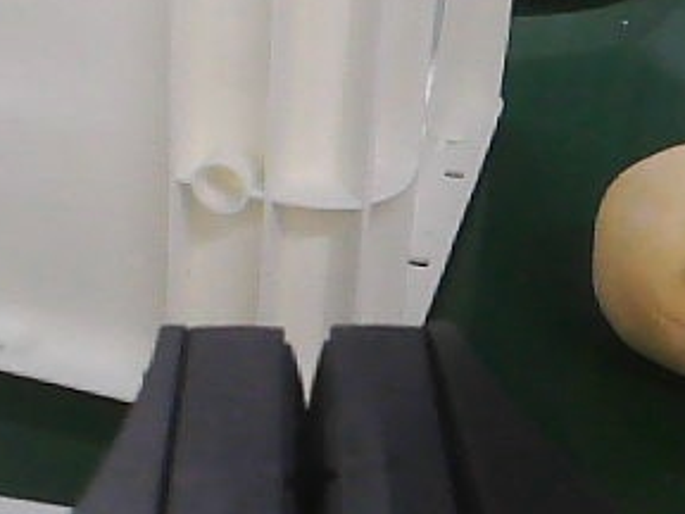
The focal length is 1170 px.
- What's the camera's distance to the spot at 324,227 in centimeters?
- Depth: 33 centimeters.
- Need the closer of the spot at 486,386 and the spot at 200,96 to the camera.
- Closer: the spot at 486,386
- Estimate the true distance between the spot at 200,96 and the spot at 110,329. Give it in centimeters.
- My estimate is 9 centimeters.
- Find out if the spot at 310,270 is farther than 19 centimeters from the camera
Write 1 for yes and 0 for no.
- 1
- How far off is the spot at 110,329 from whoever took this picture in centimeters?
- 37 centimeters, roughly.
